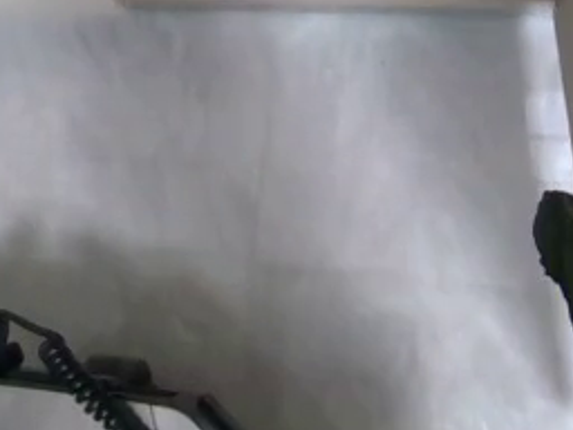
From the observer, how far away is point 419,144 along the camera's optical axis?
0.751 m

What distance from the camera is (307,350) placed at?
0.742 meters

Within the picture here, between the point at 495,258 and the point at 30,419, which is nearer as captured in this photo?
the point at 30,419

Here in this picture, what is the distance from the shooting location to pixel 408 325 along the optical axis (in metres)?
0.733

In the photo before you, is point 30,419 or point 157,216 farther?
point 157,216

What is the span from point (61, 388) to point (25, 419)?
0.130 ft

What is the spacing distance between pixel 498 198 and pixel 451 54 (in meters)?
0.151

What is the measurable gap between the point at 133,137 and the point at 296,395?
12.67 inches

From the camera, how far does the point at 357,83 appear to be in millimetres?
765

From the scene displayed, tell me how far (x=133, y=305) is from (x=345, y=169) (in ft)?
0.867

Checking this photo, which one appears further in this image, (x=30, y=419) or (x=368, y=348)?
(x=368, y=348)

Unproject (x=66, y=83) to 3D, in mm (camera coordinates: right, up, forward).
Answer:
(-247, 146, 803)

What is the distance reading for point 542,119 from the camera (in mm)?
739

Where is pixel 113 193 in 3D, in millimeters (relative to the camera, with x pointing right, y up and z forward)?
(-189, 23, 785)

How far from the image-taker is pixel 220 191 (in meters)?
0.771

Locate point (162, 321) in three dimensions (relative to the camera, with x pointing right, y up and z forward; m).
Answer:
(-0.132, -0.112, 0.764)

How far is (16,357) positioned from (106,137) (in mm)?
289

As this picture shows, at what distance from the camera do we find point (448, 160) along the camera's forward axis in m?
0.746

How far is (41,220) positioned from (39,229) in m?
0.010

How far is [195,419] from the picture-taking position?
0.530 m

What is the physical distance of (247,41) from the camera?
0.783 m
